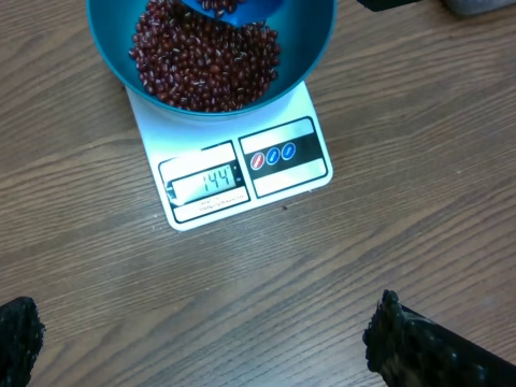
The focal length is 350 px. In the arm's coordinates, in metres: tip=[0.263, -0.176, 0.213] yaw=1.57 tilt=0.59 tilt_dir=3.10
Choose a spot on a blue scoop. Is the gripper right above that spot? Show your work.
Blue scoop: at (247, 15)
Going straight down, the gripper lands at: (202, 265)
Gap right in the image ≈ 0.031 m
Gap up in the image ≈ 0.197 m
Image right, in the arm's axes = (cos(yaw), sin(yaw)) = (cos(1.57), sin(1.57)) = (0.001, 1.000)
Image up, in the arm's axes = (-sin(yaw), cos(yaw)) = (-1.000, 0.001)
Move = gap right × image right + gap up × image up = 0.031 × (0.001, 1.000) + 0.197 × (-1.000, 0.001) = (-0.197, 0.031) m
New position = tip + move = (0.263, -0.176) + (-0.197, 0.031) = (0.066, -0.145) m
Length of the move = √((-0.197)² + 0.031²) = 0.199 m
Lined up (within 0.02 m)? 0.199 ≥ 0.02, so no
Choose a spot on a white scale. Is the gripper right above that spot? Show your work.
White scale: at (233, 162)
Going straight down, the gripper lands at: (202, 265)
Gap right in the image ≈ 0.025 m
Gap up in the image ≈ 0.089 m
Image right, in the arm's axes = (cos(yaw), sin(yaw)) = (cos(1.57), sin(1.57)) = (0.001, 1.000)
Image up, in the arm's axes = (-sin(yaw), cos(yaw)) = (-1.000, 0.001)
Move = gap right × image right + gap up × image up = 0.025 × (0.001, 1.000) + 0.089 × (-1.000, 0.001) = (-0.089, 0.025) m
New position = tip + move = (0.263, -0.176) + (-0.089, 0.025) = (0.174, -0.151) m
Length of the move = √((-0.089)² + 0.025²) = 0.092 m
Lined up (within 0.02 m)? 0.092 ≥ 0.02, so no
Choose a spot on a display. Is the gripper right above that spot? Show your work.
Display: at (206, 183)
Going straight down, the gripper lands at: (202, 265)
Gap right in the image ≈ 0.002 m
Gap up in the image ≈ 0.071 m
Image right, in the arm's axes = (cos(yaw), sin(yaw)) = (cos(1.57), sin(1.57)) = (0.001, 1.000)
Image up, in the arm's axes = (-sin(yaw), cos(yaw)) = (-1.000, 0.001)
Move = gap right × image right + gap up × image up = 0.002 × (0.001, 1.000) + 0.071 × (-1.000, 0.001) = (-0.071, 0.002) m
New position = tip + move = (0.263, -0.176) + (-0.071, 0.002) = (0.192, -0.174) m
Length of the move = √((-0.071)² + 0.002²) = 0.071 m
Lined up (within 0.02 m)? 0.071 ≥ 0.02, so no
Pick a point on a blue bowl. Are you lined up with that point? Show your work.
Blue bowl: at (302, 20)
Going straight down, the gripper lands at: (202, 265)
Gap right in the image ≈ 0.075 m
Gap up in the image ≈ 0.194 m
Image right, in the arm's axes = (cos(yaw), sin(yaw)) = (cos(1.57), sin(1.57)) = (0.001, 1.000)
Image up, in the arm's axes = (-sin(yaw), cos(yaw)) = (-1.000, 0.001)
Move = gap right × image right + gap up × image up = 0.075 × (0.001, 1.000) + 0.194 × (-1.000, 0.001) = (-0.194, 0.075) m
New position = tip + move = (0.263, -0.176) + (-0.194, 0.075) = (0.069, -0.101) m
Length of the move = √((-0.194)² + 0.075²) = 0.208 m
Lined up (within 0.02 m)? 0.208 ≥ 0.02, so no
